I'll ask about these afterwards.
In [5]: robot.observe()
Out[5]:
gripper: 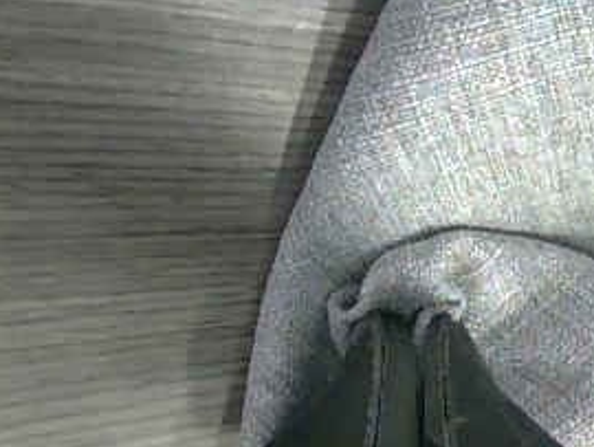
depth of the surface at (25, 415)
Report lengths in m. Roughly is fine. 0.14 metres
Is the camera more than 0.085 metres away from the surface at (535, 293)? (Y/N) Y
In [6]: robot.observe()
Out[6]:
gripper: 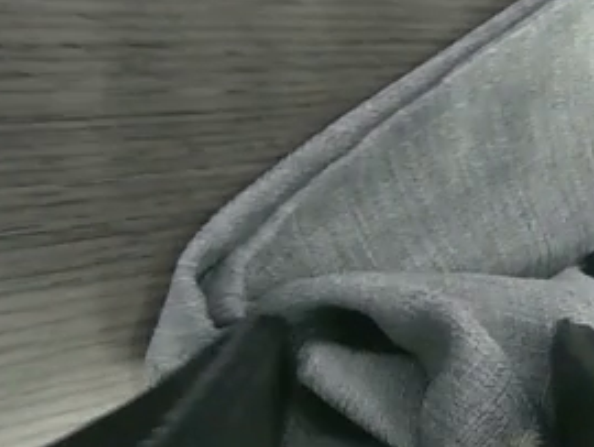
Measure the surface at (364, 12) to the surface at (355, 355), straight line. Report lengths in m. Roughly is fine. 0.06 metres
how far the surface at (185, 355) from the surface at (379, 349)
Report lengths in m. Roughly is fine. 0.03 metres
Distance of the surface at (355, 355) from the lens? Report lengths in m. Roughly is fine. 0.15 metres
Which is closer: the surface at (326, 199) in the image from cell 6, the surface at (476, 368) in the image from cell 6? the surface at (476, 368) in the image from cell 6
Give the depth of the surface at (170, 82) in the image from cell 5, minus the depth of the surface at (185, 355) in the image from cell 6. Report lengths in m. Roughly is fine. -0.03 metres
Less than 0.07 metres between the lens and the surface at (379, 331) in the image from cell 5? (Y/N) N
